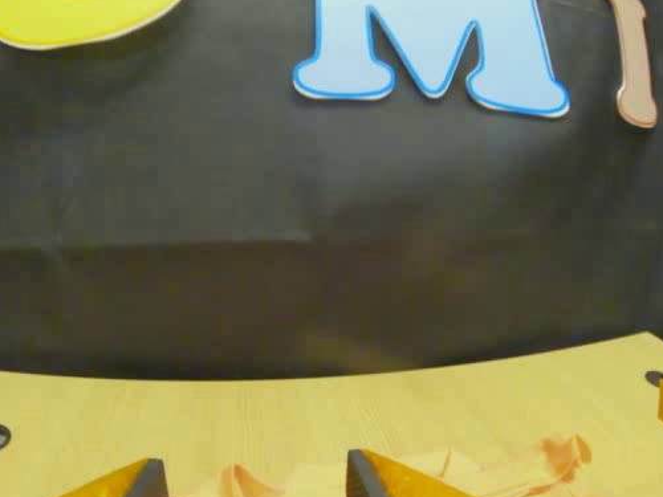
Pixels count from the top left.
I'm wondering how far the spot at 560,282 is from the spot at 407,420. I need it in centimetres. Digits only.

34.2

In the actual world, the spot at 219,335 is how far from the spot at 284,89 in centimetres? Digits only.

34.6

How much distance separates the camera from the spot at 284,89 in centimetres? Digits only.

47.0

